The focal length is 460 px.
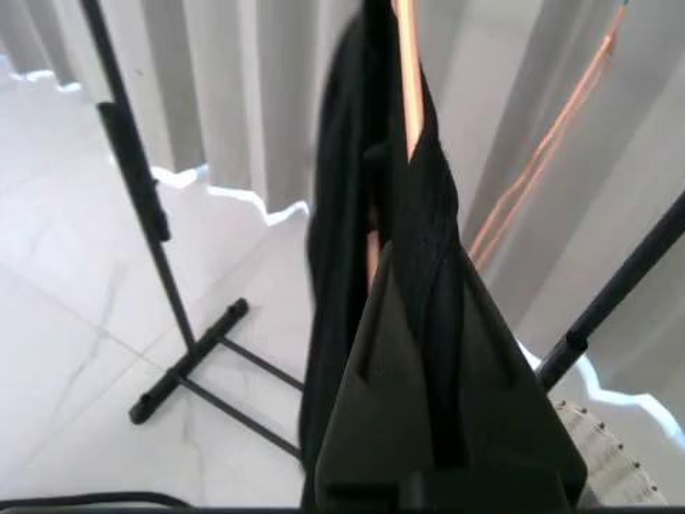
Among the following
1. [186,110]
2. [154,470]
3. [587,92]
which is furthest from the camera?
[186,110]

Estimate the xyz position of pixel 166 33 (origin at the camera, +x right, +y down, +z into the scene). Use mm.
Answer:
(-465, -594, 1257)

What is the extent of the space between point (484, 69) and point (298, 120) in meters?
0.568

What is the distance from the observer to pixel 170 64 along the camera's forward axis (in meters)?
1.321

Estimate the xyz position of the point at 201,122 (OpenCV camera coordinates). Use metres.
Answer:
(-0.425, -0.412, 1.441)

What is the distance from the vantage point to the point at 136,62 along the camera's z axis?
132.8 cm

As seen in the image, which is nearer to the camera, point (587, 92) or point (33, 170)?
point (587, 92)

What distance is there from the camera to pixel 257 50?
1.139 m

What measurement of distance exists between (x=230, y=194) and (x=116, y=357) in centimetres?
61.4

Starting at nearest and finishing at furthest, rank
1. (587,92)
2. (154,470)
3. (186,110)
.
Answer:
(587,92) → (154,470) → (186,110)

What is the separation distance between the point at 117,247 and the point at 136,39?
0.579 m

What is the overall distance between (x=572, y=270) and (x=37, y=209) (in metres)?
1.536

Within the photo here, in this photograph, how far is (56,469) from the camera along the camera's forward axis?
102.1 centimetres

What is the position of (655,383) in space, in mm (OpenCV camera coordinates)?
(857, 346, 1181)

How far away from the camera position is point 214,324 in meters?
1.239

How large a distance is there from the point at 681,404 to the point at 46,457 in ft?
5.095

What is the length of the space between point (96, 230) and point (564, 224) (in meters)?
1.306

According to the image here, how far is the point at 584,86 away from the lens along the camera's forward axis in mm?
801

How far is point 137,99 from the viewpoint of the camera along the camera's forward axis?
1443mm

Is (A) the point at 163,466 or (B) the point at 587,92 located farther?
(A) the point at 163,466

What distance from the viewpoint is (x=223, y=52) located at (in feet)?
4.005

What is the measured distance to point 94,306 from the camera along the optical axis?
1.273m
